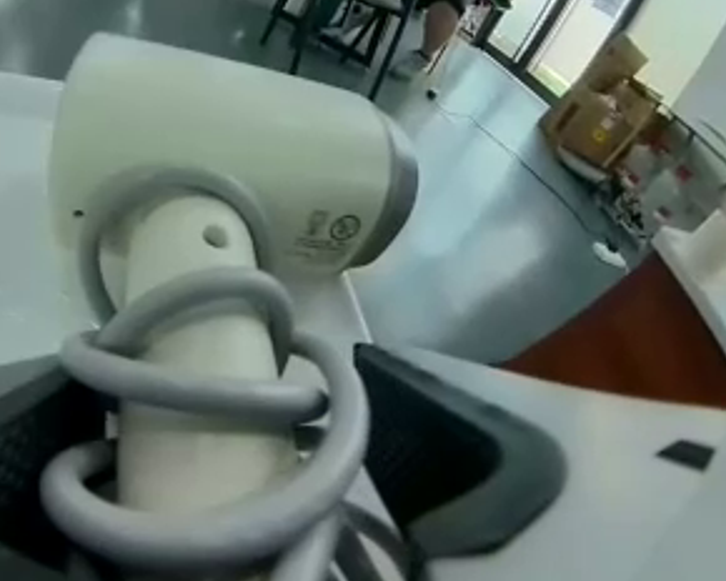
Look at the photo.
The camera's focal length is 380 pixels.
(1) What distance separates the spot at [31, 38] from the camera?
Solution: 0.704 m
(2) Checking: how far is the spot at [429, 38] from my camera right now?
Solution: 1.754 m
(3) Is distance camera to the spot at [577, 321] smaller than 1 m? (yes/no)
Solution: yes
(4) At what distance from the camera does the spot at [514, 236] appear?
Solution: 1.459 m
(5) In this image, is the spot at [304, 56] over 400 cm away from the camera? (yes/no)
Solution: no
